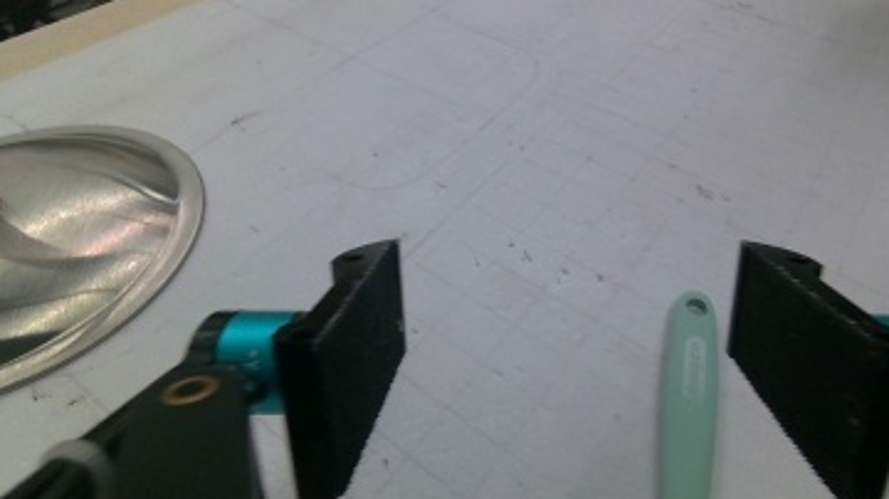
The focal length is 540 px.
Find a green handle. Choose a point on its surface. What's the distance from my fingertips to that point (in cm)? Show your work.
Where the fingertips would meet: pixel (562, 287), depth ≈ 11.4 cm
Green handle: pixel (687, 364), depth ≈ 18.5 cm
Ahead = object depth - fingertip depth = 18.5 - 11.4 = 7.1 cm
Right of the fingertips ≈ 5.0 cm
Down from the fingertips ≈ 3.1 cm
Total distance = sqrt(ahead^2 + right^2 + down^2) = sqrt(7.1^2 + 5.0^2 + 3.1^2) = 9.2 cm
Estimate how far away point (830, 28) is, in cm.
36.6
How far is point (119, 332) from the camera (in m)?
0.191
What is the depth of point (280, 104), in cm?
28.2
